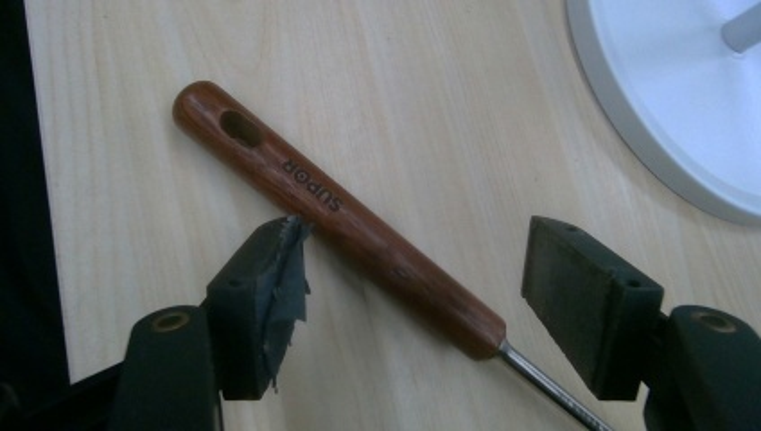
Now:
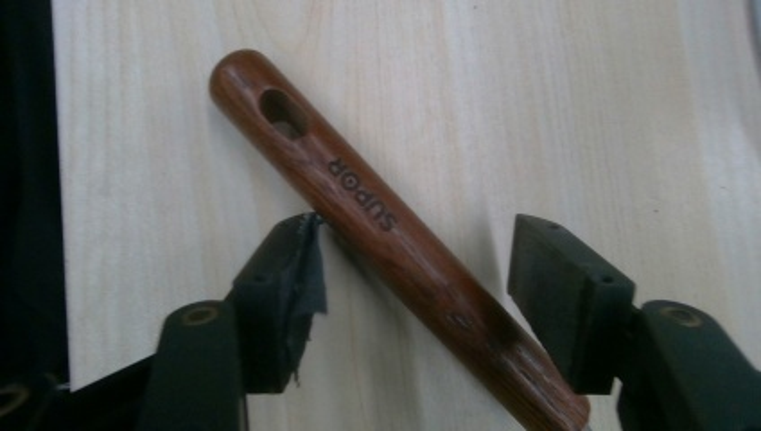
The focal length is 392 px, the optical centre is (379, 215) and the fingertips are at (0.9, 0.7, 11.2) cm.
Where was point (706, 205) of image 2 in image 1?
[567, 173]
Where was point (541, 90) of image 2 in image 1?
[444, 97]
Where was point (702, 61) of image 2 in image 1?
[548, 76]
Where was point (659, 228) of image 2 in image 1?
[540, 192]
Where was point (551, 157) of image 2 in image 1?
[458, 144]
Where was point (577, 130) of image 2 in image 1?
[473, 124]
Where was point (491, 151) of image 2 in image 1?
[414, 142]
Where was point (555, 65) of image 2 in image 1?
[451, 79]
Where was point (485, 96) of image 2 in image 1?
[404, 102]
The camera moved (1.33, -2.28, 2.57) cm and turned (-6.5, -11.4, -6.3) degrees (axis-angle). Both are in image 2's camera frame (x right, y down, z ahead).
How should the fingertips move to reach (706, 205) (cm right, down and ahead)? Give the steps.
Same point in image 1: (567, 173)
Lens distortion: small
Corrected for the turn = (567, 173) rotated by (6.5, 11.4, 6.3) degrees = (686, 148)
Shift in y = 148 - 205 = -57 px
Pixels from centre = 148 - 215 = -67 px
Depth = (focal length · move down - pixels from centre · move ahead) / shift = (392 · (-2.28) - (-67) · 2.57) / (-57) = (-893.76 - (-172.19)) / (-57) = -721.57 / (-57) = 12.7 cm
Right of the camera = (x - centre x) · depth / focal length = (706 - 379) · 12.7 / 392 = 10.6 cm
Down from the camera = (y - centre y) · depth / focal length = (205 - 215) · 12.7 / 392 = -0.3 cm
Offset = (right, down, depth) - fingertips = (10.6, -0.3, 12.7) - (0.9, 0.7, 11.2) = (9.7, -1.0, 1.5) cm
Between the fingers? no
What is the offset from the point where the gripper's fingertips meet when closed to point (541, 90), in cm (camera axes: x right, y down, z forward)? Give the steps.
Same point in image 1: (444, 97)
Lens distortion: small
Corrected for the turn = (444, 97) rotated by (6.5, 11.4, 6.3) degrees = (550, 51)
Shift in y = 51 - 90 = -39 px
Pixels from centre = 51 - 215 = -164 px
Depth = (focal length · move down - pixels from centre · move ahead) / shift = (392 · (-2.28) - (-164) · 2.57) / (-39) = (-893.76 - (-421.48)) / (-39) = -472.28 / (-39) = 12.1 cm
Right of the camera = (x - centre x) · depth / focal length = (541 - 379) · 12.1 / 392 = 5.0 cm
Down from the camera = (y - centre y) · depth / focal length = (90 - 215) · 12.1 / 392 = -3.9 cm
Offset = (right, down, depth) - fingertips = (5.0, -3.9, 12.1) - (0.9, 0.7, 11.2) = (4.1, -4.6, 0.9) cm
Between the fingers? no
